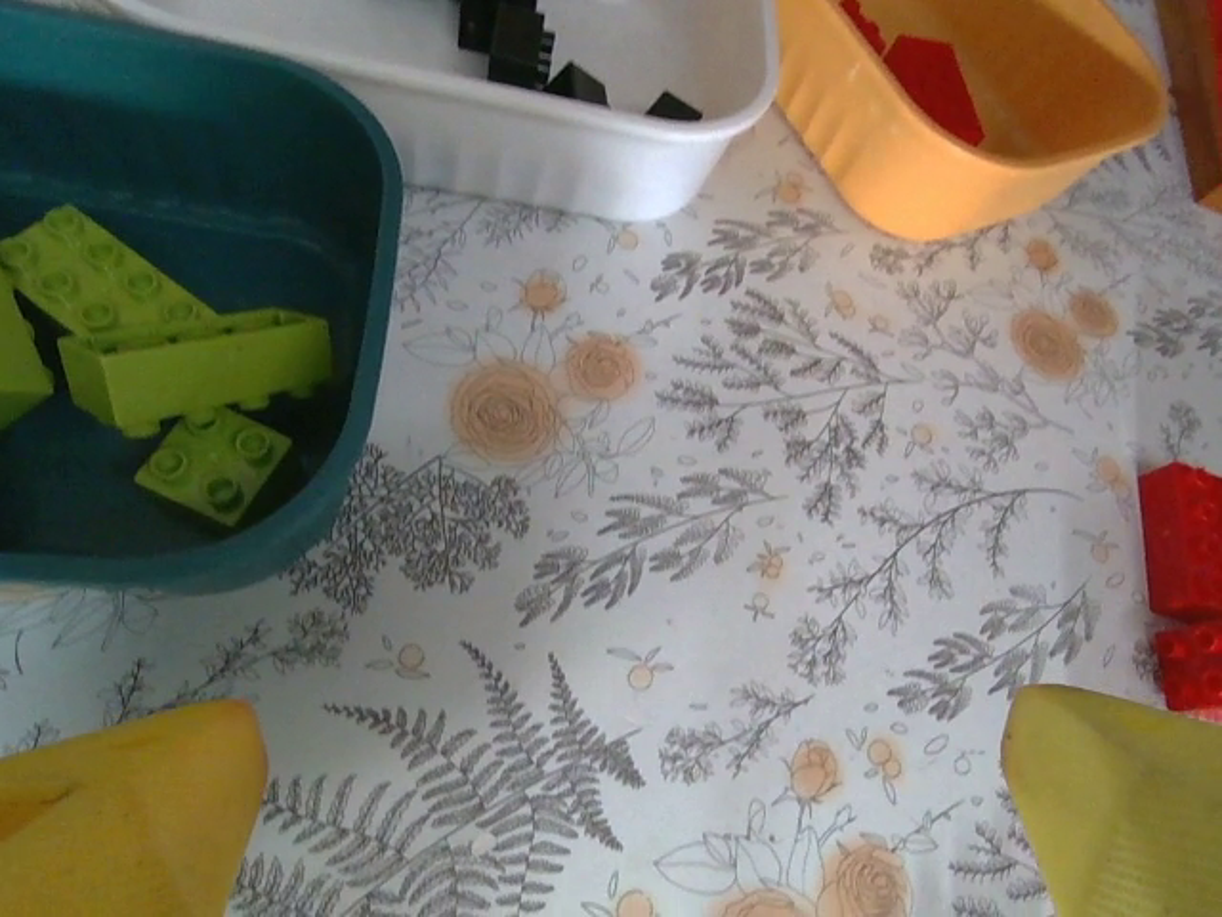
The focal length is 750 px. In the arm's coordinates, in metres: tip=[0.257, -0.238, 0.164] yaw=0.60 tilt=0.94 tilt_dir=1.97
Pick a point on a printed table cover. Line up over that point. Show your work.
Printed table cover: at (764, 574)
Spot straight below the gripper: (505, 788)
Gap right in the image ~ 0.089 m
Gap up in the image ~ 0.071 m
Image right, in the arm's axes = (cos(yaw), sin(yaw)) = (cos(0.60), sin(0.60)) = (0.825, 0.565)
Image up, in the arm's axes = (-sin(yaw), cos(yaw)) = (-0.565, 0.825)
Move = gap right * image right + gap up * image up = 0.089 * (0.825, 0.565) + 0.071 * (-0.565, 0.825) = (0.033, 0.109) m
New position = tip + move = (0.257, -0.238) + (0.033, 0.109) = (0.290, -0.129) m
Length of the move = sqrt(0.033**2 + 0.109**2) = 0.114 m
Lined up before moving (within 0.02 m)? 0.114 >= 0.02, so no
